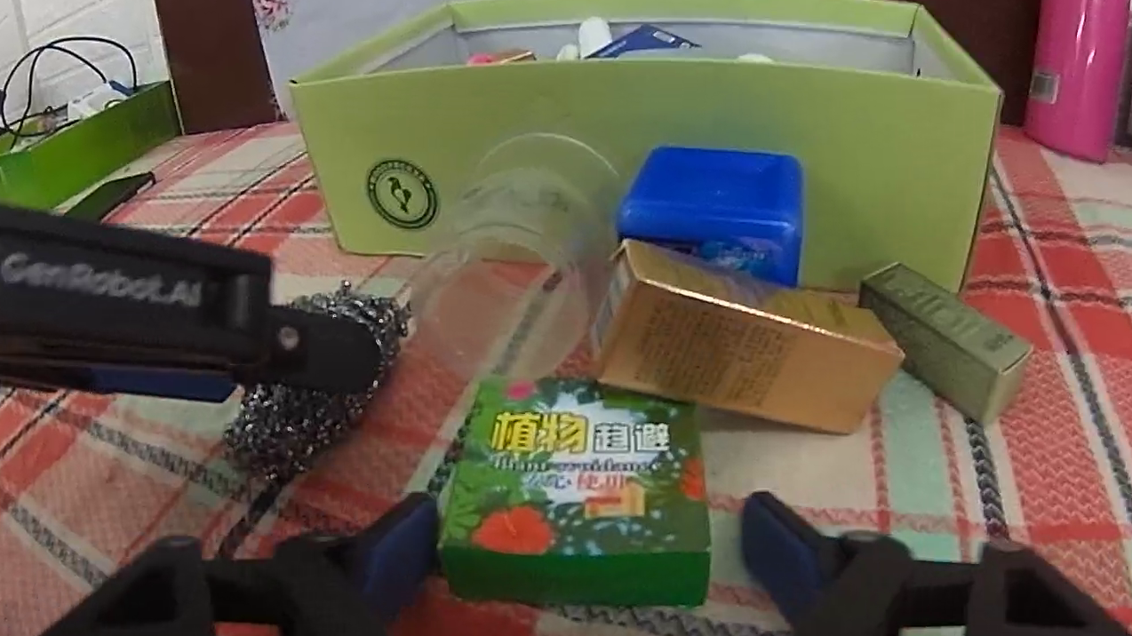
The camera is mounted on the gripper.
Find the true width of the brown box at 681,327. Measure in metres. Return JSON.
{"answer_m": 0.036}
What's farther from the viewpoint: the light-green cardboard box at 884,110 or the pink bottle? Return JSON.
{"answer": "pink bottle"}
